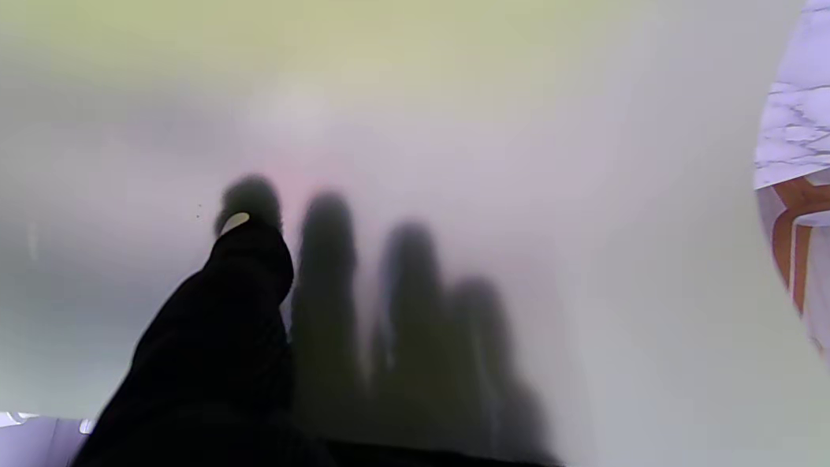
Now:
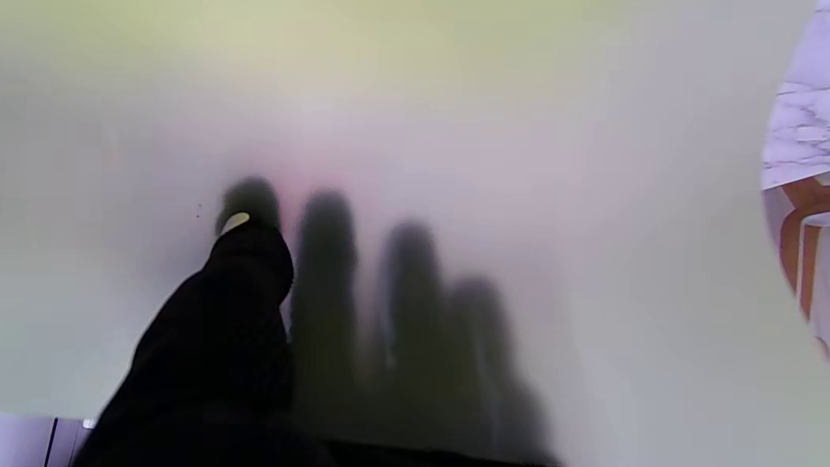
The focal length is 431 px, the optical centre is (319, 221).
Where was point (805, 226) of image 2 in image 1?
[796, 225]
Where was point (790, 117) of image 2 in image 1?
[780, 116]
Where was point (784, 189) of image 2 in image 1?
[776, 189]
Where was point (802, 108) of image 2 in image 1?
[790, 108]
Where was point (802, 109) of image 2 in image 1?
[790, 108]
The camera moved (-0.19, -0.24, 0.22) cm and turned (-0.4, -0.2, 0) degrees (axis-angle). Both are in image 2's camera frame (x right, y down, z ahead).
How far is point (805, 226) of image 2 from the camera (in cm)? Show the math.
Same point in image 1: (796, 225)
Lens distortion: too large to triangulate
Depth by eye: about 38.6 cm
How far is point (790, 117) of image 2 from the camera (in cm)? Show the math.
Same point in image 1: (780, 116)
Lens distortion: too large to triangulate
Depth by eye: about 24.5 cm
